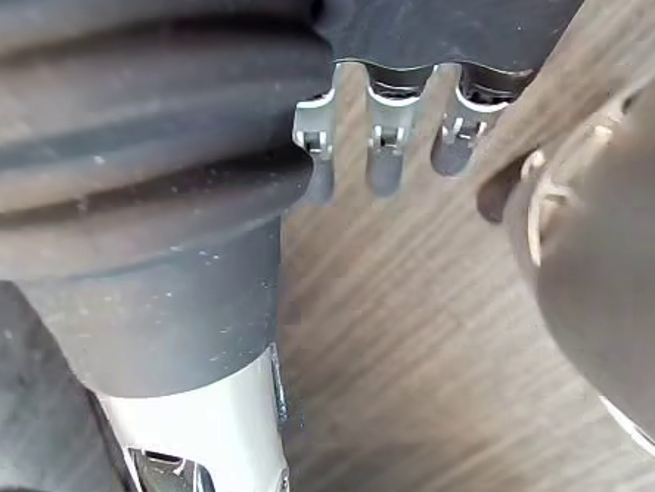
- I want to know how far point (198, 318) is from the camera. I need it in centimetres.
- That's 6.5 centimetres.
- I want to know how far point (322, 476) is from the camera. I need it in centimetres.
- The depth is 73.2 centimetres.
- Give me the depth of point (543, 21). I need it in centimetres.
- Looks like 9.3 centimetres.
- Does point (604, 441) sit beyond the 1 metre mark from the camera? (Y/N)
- N
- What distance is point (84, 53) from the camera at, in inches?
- Point (84, 53) sits about 1.9 inches away.
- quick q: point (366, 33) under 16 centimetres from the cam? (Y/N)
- Y
